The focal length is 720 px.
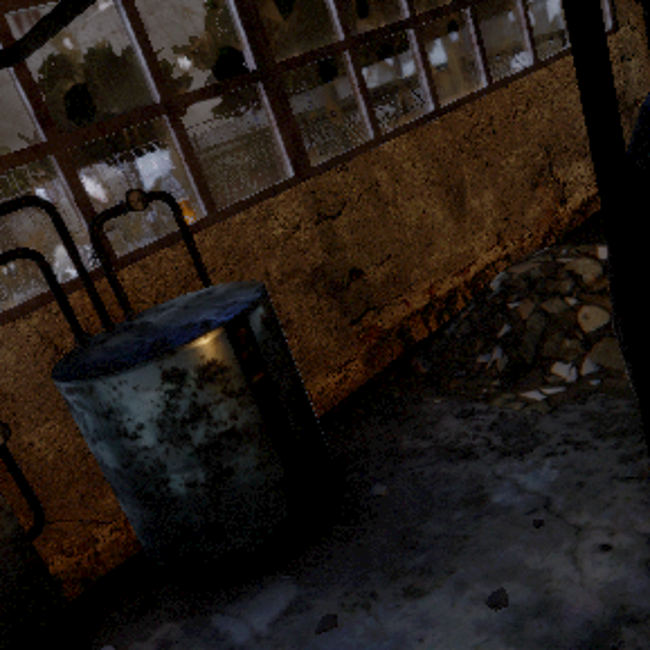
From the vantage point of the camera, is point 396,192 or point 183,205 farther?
point 183,205

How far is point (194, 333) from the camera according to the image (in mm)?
5600

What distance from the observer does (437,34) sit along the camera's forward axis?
22527 mm

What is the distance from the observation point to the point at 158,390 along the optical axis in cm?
546

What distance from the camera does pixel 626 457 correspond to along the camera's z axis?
5884 mm

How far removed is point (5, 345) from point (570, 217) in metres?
9.53

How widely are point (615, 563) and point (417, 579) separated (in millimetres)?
1413

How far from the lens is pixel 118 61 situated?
36.4 meters

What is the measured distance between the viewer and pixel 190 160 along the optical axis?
25.4 feet

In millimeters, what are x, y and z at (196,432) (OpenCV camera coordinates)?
(-1006, 865, 5579)

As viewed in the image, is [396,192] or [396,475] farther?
[396,192]

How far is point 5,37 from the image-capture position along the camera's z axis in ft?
21.5

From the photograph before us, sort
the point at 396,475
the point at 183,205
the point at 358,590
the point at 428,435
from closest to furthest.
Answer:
the point at 358,590
the point at 396,475
the point at 428,435
the point at 183,205

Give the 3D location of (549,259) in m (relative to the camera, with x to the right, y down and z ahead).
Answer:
(2.67, -0.73, 8.73)

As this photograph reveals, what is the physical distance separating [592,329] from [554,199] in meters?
5.06

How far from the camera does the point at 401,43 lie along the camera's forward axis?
81.3 feet

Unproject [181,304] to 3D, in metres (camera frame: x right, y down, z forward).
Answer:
(-1.36, -0.16, 6.86)

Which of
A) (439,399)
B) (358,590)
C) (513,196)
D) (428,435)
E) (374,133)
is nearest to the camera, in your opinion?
(358,590)

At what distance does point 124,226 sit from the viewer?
27552 millimetres

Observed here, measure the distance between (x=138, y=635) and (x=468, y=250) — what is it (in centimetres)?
718

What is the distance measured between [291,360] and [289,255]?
8.05 feet

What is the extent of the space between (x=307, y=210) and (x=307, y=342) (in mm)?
1560

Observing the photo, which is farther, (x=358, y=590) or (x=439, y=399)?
(x=439, y=399)
